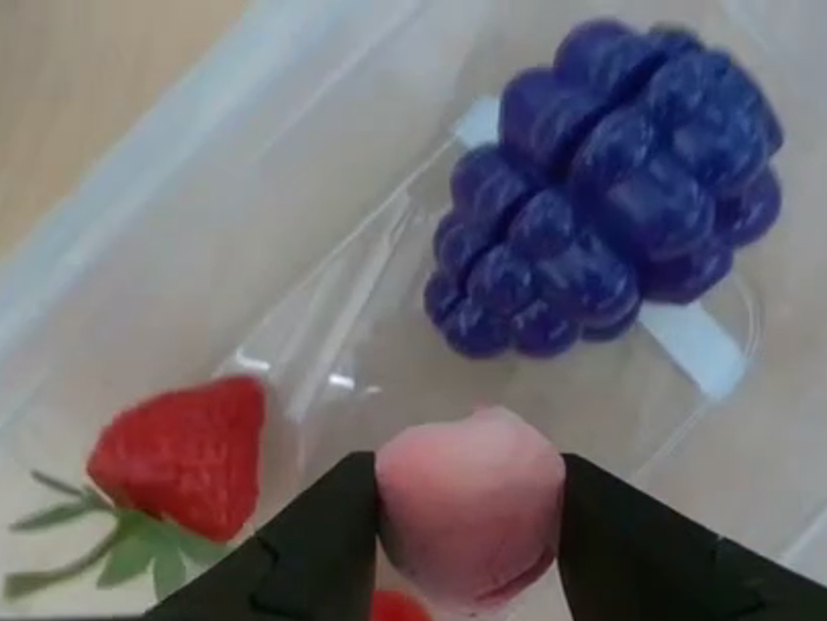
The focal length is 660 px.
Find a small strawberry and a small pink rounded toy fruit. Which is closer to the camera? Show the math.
Small strawberry: pixel (176, 450), depth ≈ 11.4 cm
Small pink rounded toy fruit: pixel (472, 472), depth ≈ 9.3 cm
Compare the depths: 9.3 < 11.4
Closer: small pink rounded toy fruit
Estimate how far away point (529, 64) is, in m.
0.143
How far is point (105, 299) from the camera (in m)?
0.143
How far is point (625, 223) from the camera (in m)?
0.101
